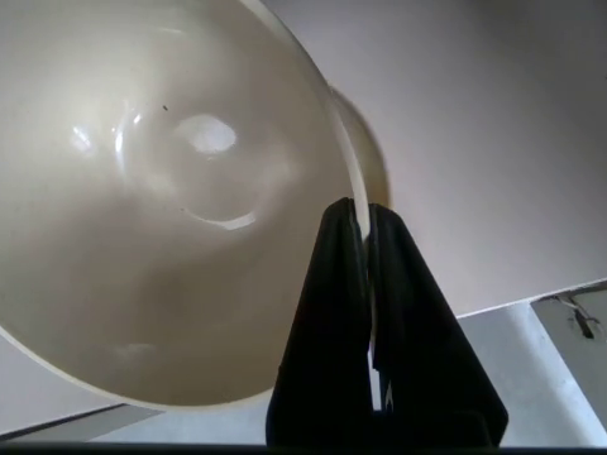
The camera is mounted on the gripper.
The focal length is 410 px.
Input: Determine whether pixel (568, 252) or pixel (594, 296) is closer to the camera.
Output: pixel (568, 252)
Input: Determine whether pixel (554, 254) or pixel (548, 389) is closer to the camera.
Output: pixel (554, 254)
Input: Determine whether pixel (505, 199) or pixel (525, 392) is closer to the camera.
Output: pixel (505, 199)
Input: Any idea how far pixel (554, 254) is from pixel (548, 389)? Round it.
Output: 0.45 metres
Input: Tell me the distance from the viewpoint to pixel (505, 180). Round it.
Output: 0.21 metres
